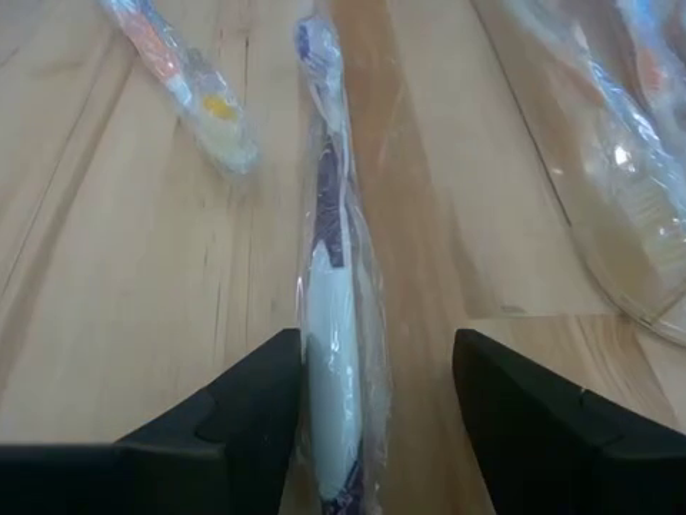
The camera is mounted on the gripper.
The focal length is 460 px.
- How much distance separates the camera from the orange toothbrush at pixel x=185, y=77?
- 18.1cm.
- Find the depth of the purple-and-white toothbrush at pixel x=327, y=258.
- 11.4cm.
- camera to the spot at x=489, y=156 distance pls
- 16.0cm.
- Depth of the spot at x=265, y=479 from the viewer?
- 7.1cm.
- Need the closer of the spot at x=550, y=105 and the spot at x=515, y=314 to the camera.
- The spot at x=515, y=314.
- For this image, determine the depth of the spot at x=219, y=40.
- 20.0cm.
